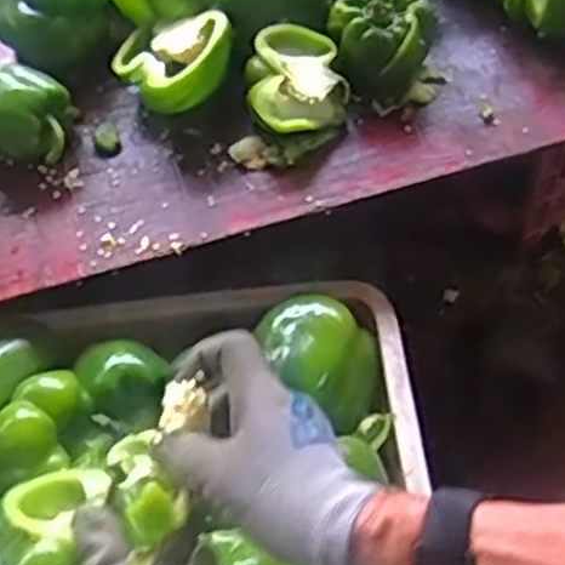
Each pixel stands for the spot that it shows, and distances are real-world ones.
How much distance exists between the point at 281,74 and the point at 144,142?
12.7 cm

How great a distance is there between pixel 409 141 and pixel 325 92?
0.08 metres

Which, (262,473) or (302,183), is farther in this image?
(302,183)

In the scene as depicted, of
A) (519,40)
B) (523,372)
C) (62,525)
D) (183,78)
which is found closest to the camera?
(62,525)

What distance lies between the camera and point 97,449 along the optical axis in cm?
63.7

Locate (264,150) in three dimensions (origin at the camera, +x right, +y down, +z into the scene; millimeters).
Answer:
(-14, -105, 713)

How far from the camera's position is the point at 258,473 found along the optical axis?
1.500ft

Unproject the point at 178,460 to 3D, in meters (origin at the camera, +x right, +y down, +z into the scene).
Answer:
(-0.052, 0.091, 0.488)

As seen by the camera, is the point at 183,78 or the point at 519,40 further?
the point at 519,40

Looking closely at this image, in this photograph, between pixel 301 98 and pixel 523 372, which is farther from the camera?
pixel 523 372

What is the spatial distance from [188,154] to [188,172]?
1.9 cm

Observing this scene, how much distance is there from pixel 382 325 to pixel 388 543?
291mm

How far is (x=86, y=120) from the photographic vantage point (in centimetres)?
75.9

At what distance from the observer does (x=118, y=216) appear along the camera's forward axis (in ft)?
2.28

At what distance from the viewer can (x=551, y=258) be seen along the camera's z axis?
1.04 meters

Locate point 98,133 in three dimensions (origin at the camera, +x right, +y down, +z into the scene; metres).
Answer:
(-0.150, -0.123, 0.743)

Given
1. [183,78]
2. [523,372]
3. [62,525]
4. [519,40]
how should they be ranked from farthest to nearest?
[523,372] > [519,40] > [183,78] > [62,525]

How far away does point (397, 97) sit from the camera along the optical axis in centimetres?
73.2

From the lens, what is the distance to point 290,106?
69.6cm

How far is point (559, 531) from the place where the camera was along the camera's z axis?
1.340ft

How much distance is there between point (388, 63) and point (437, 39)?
0.10 meters

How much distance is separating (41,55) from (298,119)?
23.7 centimetres

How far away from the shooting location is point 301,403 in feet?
1.59
